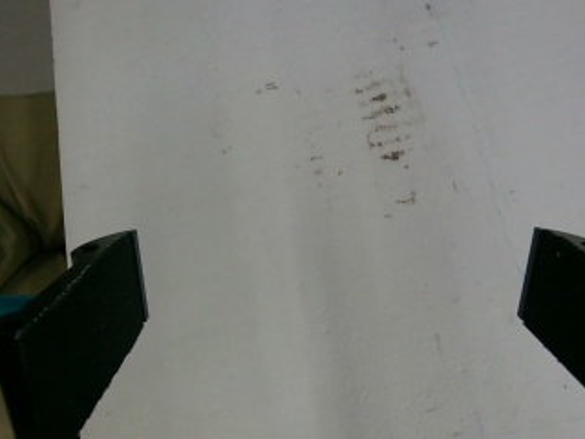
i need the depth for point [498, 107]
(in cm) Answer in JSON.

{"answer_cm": 28.8}

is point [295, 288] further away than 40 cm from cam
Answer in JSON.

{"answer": false}

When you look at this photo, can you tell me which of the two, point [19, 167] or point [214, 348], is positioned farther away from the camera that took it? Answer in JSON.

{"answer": "point [19, 167]"}

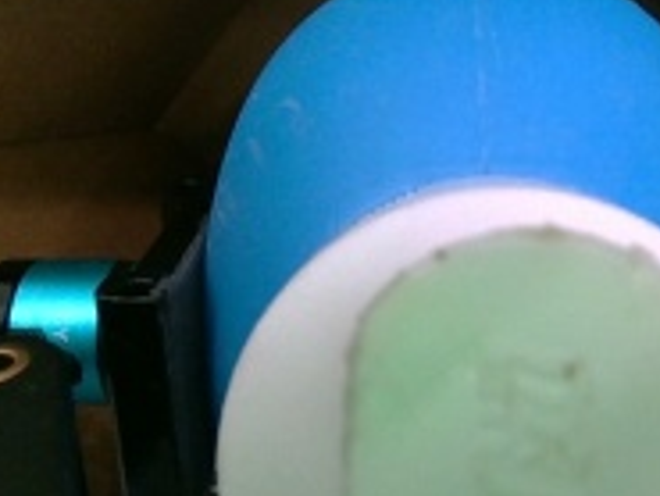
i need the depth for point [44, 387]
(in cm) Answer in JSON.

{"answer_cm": 7.3}

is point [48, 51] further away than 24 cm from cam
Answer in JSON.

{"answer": false}

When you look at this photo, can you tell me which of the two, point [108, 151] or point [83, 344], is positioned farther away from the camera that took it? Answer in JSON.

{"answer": "point [108, 151]"}

